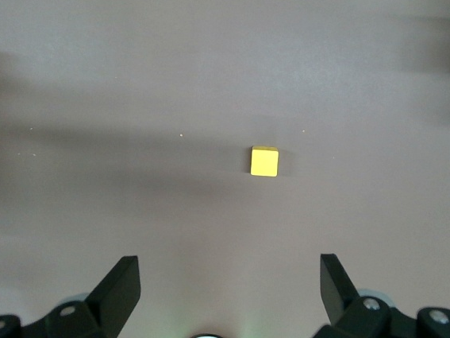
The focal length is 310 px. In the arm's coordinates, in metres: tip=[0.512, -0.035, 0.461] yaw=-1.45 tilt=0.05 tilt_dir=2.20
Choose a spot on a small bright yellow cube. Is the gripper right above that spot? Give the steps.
Small bright yellow cube: at (265, 157)
Spot straight below the gripper: (253, 148)
Offset right in the picture ≈ 0.023 m
Offset up in the picture ≈ -0.015 m
Picture right, in the arm's axes = (cos(yaw), sin(yaw)) = (cos(-1.45), sin(-1.45)) = (0.121, -0.993)
Picture up, in the arm's axes = (-sin(yaw), cos(yaw)) = (0.993, 0.121)
Move = offset right × picture right + offset up × picture up = 0.023 × (0.121, -0.993) + (-0.015) × (0.993, 0.121) = (-0.012, -0.025) m
Target = tip + move = (0.512, -0.035) + (-0.012, -0.025) = (0.500, -0.060) m
Distance to move = √((-0.012)² + (-0.025)²) = 0.028 m
Lined up (within 0.02 m)? 0.028 ≥ 0.02, so no
